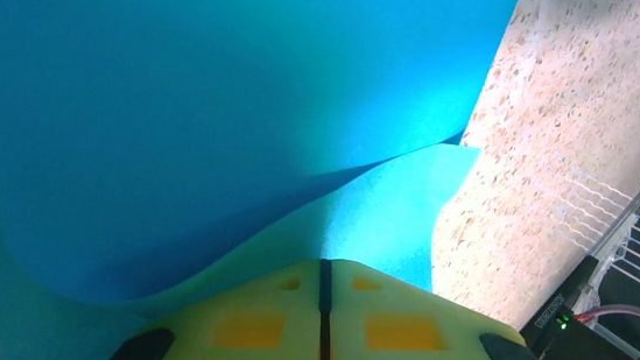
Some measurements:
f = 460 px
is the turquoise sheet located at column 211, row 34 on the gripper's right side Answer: nope
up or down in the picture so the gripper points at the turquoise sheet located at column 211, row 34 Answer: up
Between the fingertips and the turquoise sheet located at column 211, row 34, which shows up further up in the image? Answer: the turquoise sheet located at column 211, row 34
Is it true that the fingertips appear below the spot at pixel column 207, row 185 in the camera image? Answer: yep
